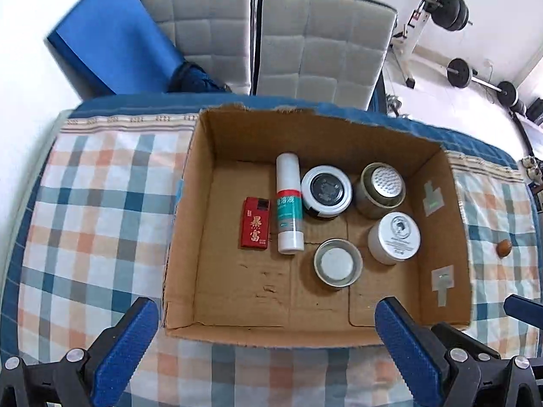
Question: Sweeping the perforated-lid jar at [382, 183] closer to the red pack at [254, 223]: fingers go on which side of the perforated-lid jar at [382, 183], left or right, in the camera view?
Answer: Right.

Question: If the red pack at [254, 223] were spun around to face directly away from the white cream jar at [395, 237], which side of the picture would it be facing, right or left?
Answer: Left.

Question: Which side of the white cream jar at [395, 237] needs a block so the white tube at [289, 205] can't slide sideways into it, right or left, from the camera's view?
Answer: Left.

